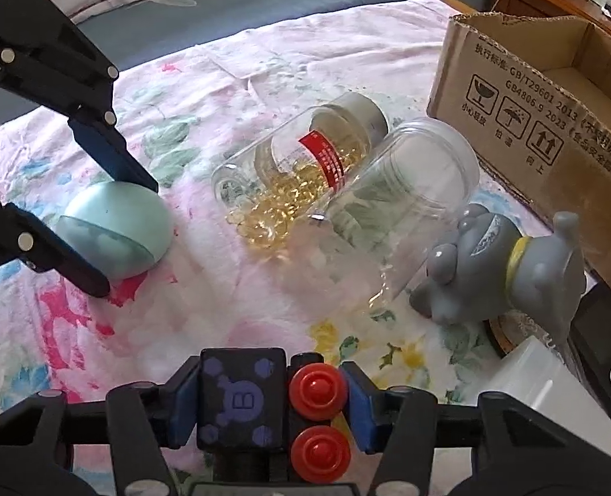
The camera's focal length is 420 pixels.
**Estimate depth: the black cube toy. Answer in centimetres. Return JSON.**
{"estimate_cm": 12.2}

**Estimate how far from the lens the surface at (150, 246) is. Answer in centimetres. Return JSON.**
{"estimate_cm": 18.2}

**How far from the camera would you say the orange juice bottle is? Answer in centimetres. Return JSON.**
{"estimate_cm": null}

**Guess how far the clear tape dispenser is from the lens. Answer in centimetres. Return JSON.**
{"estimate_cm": null}

